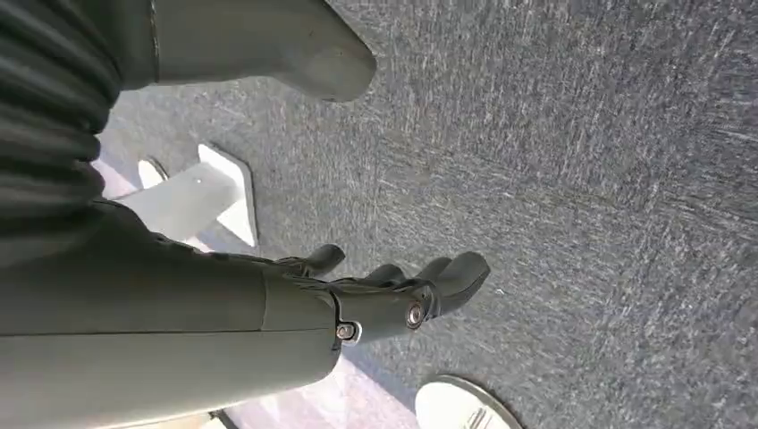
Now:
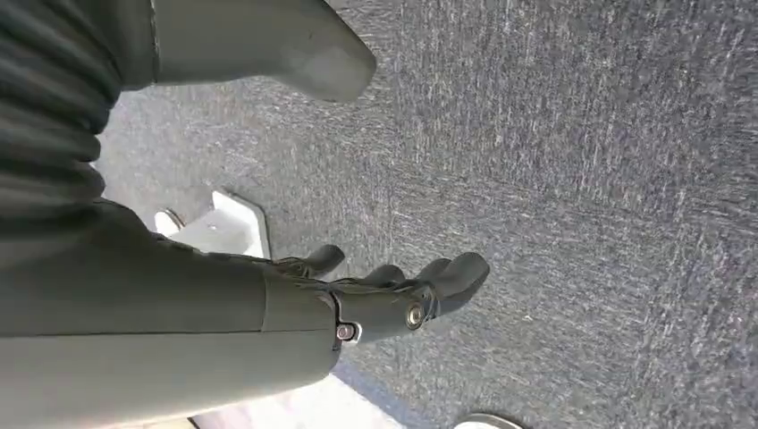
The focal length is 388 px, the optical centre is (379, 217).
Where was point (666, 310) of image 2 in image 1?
[627, 294]
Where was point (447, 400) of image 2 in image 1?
[418, 362]
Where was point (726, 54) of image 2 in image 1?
[714, 54]
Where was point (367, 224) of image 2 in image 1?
[353, 190]
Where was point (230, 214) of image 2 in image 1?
[215, 169]
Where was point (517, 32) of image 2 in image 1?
[517, 9]
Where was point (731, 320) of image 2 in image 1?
[683, 306]
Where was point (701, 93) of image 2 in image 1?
[685, 90]
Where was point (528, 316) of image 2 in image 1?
[500, 290]
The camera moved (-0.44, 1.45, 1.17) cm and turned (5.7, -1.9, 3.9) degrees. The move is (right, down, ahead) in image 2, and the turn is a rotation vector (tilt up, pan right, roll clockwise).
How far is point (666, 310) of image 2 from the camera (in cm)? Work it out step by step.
Match in image 1: (627, 294)
Lens distortion: small
Corrected for the turn = (627, 294) rotated by (-5.7, 1.9, -3.9) degrees = (658, 319)
Parallax in y = 319 - 310 = 9 px, too small to triangulate
Estimated depth ≈ 57.3 cm
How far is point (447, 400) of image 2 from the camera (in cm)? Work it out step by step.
Match in image 1: (418, 362)
Lens distortion: small
Corrected for the turn = (418, 362) rotated by (-5.7, 1.9, -3.9) degrees = (445, 405)
Parallax in y = 405 - 400 = 5 px, too small to triangulate
Estimated depth ≈ 99.0 cm
